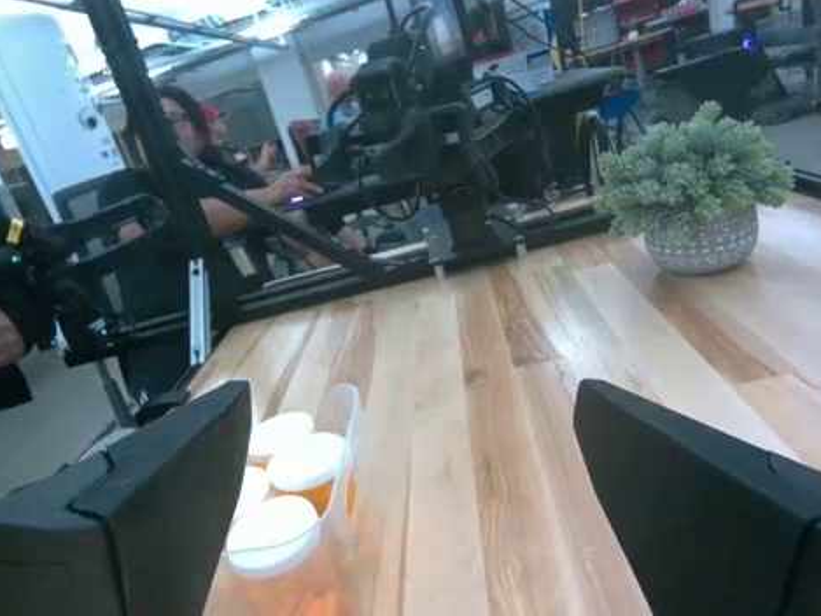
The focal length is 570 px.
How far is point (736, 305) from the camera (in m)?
0.461
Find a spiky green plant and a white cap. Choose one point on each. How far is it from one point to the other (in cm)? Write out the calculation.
Spiky green plant: at (699, 168), depth ≈ 45.2 cm
White cap: at (301, 468), depth ≈ 30.3 cm
Difference in the image plane ≈ 36.0 cm
Depth difference = 45.2 - 30.3 = 14.9 cm
Straight-line distance = √(difference in the image plane² + depth difference²) = √(36.0² + 14.9²) = 39.0 cm
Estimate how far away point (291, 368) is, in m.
0.623
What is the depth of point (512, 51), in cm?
132.1
